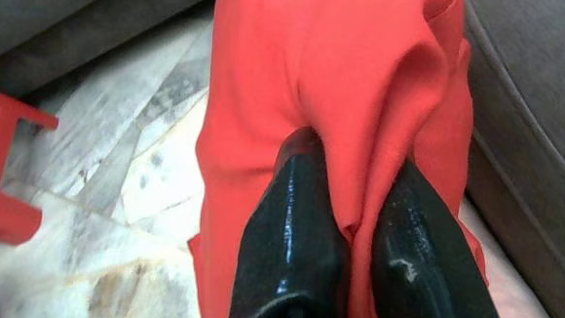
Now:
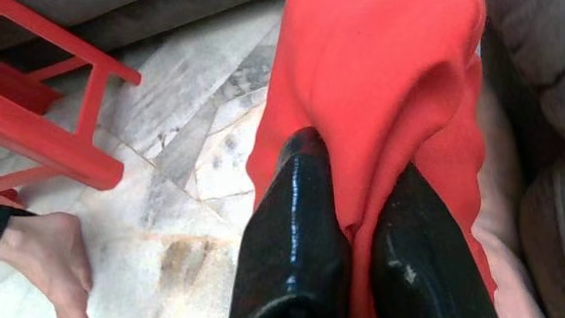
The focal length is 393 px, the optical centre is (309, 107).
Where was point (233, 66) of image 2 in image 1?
[154, 88]
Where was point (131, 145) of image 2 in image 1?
[49, 190]
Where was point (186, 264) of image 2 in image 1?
[117, 296]
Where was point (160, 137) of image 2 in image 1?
[81, 173]
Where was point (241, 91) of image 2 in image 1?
[164, 108]
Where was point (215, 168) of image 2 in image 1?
[143, 188]
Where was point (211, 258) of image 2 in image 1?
[145, 280]
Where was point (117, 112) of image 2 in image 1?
[33, 161]
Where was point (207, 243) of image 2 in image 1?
[139, 266]
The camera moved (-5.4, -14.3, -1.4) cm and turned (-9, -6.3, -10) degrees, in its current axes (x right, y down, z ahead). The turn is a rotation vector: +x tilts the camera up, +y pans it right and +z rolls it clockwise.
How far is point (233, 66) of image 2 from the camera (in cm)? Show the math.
In image 1: (154, 88)
Lens distortion: small
With the camera's turn undone = (154, 88) rotated by (9, 6.3, 10) degrees = (210, 4)
Disparity in y = 4 - 66 = -62 px
Pixels from centre = 4 - 107 = -103 px
Depth = (focal length · move down - pixels from centre · move ahead) / disparity = (393 · (-14.3) - (-103) · (-1.4)) / (-62) = (-5619.9 - 144.2) / (-62) = -5764.1 / (-62) = 93.0 cm
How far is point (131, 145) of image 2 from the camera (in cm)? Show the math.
In image 1: (49, 190)
Lens distortion: small
With the camera's turn undone = (49, 190) rotated by (9, 6.3, 10) degrees = (105, 85)
Disparity in y = 85 - 145 = -60 px
Pixels from centre = 85 - 107 = -22 px
Depth = (focal length · move down - pixels from centre · move ahead) / disparity = (393 · (-14.3) - (-22) · (-1.4)) / (-60) = (-5619.9 - 30.8) / (-60) = -5650.7 / (-60) = 94.2 cm
